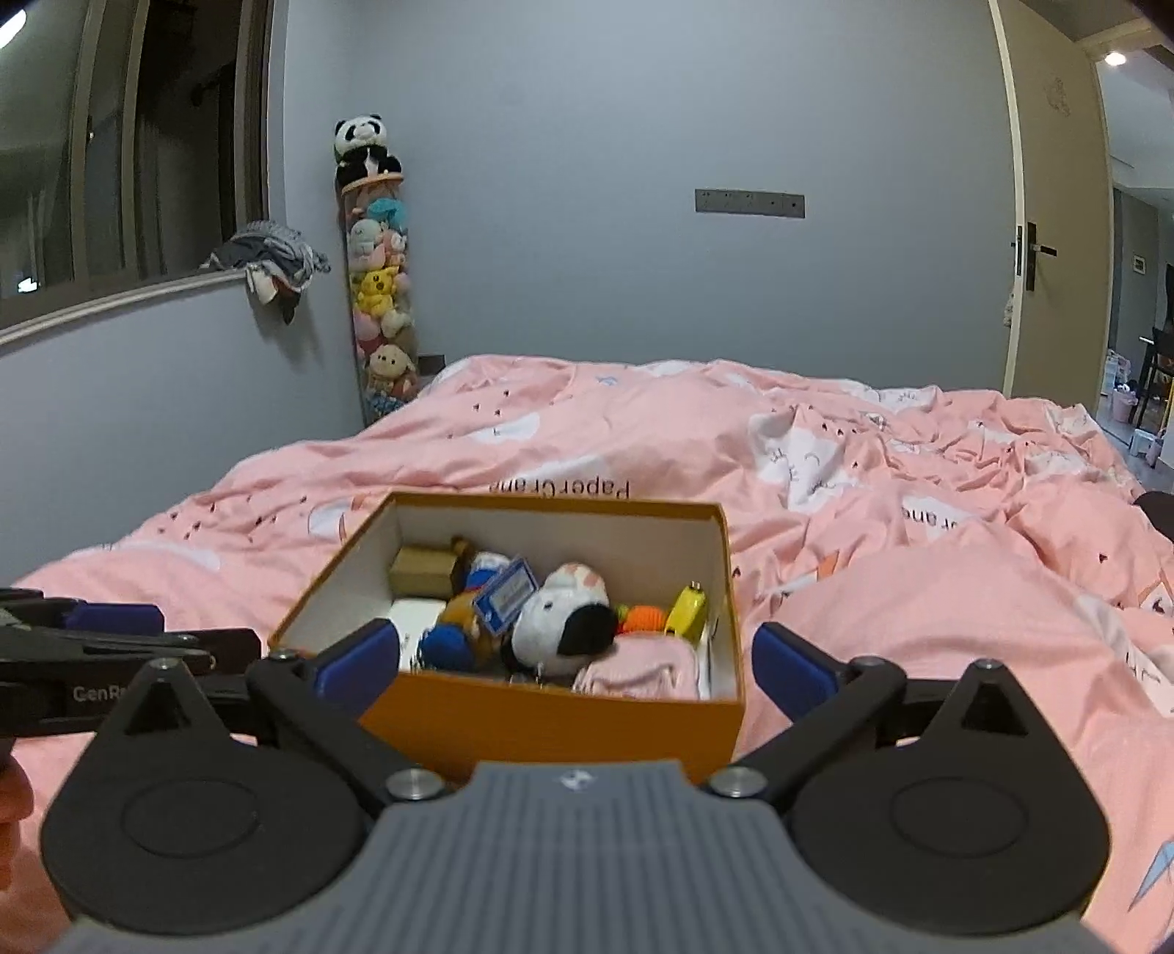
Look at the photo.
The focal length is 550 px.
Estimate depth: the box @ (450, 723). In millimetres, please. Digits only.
304

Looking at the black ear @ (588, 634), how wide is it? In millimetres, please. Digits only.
38

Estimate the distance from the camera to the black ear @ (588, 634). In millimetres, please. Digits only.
384

